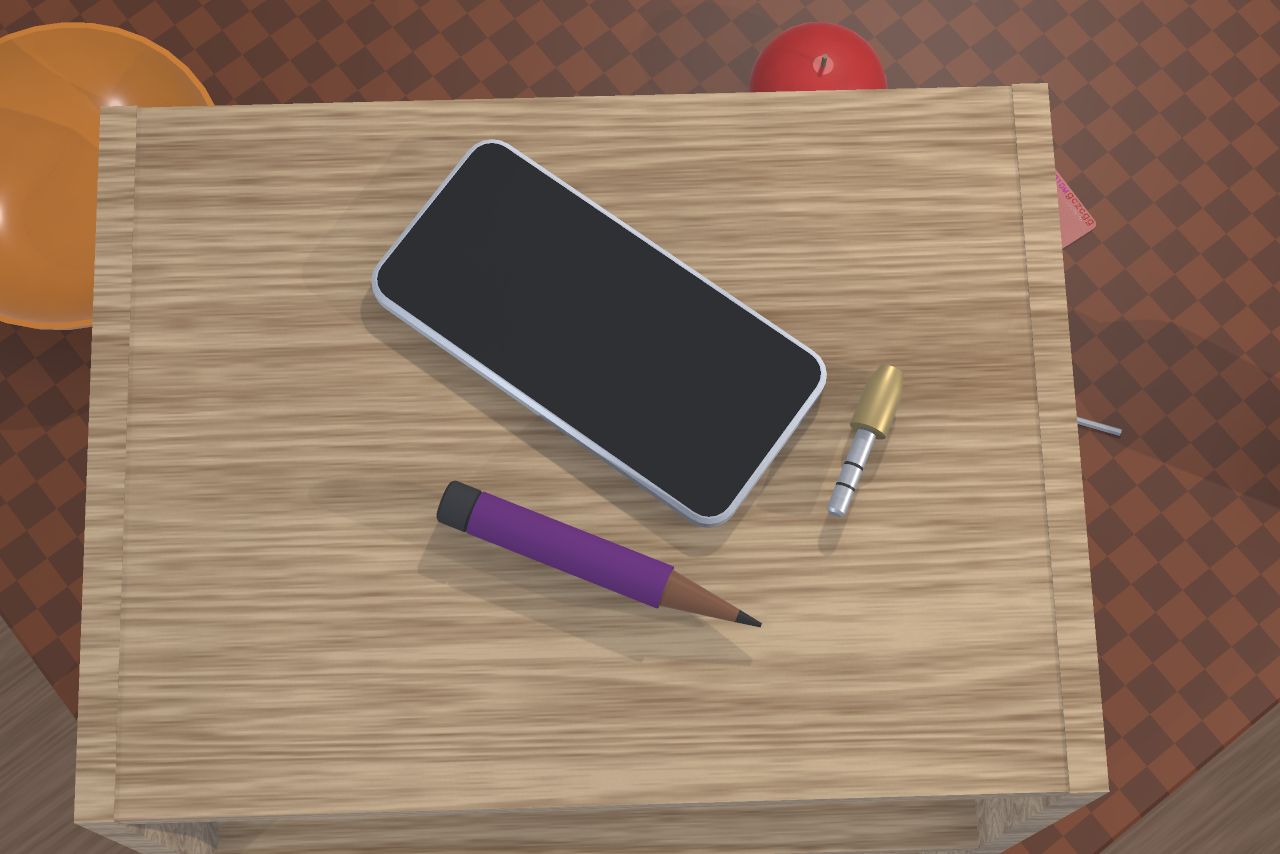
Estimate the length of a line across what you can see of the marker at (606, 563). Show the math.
True span ≈ 10.9 cm
Endpoints: (441, 499), (760, 624)
Span in the image = sqrt((760 - 441)^2 + (624 - 499)^2) = 343 px
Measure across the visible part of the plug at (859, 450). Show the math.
True span ≈ 5.3 cm
Endpoints: (833, 515), (893, 367)
Span in the image = sqrt((893 - 833)^2 + (515 - 367)^2) = 160 px
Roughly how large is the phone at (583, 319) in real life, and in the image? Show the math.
True span ≈ 14.3 cm
Endpoints: (423, 207), (776, 454)
Span in the image = sqrt((776 - 423)^2 + (454 - 207)^2) = 431 px
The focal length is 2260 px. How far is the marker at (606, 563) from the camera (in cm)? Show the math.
Depth = focal length * true span / span in the image = 2260 * 10.9 / 343 = 71.8 cm
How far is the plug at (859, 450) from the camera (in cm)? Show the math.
Depth = focal length * true span / span in the image = 2260 * 5.3 / 160 = 74.9 cm
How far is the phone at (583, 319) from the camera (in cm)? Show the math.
Depth = focal length * true span / span in the image = 2260 * 14.3 / 431 = 75.0 cm
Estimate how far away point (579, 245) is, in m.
0.746
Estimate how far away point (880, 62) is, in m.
1.145
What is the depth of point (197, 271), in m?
0.751
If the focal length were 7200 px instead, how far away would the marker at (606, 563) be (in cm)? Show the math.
Depth = focal length * true span / span in the image = 7200 * 10.9 / 343 = 228.8 cm
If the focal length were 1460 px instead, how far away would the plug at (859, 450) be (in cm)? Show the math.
Depth = focal length * true span / span in the image = 1460 * 5.3 / 160 = 48.4 cm
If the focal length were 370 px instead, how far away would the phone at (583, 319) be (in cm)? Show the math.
Depth = focal length * true span / span in the image = 370 * 14.3 / 431 = 12.3 cm
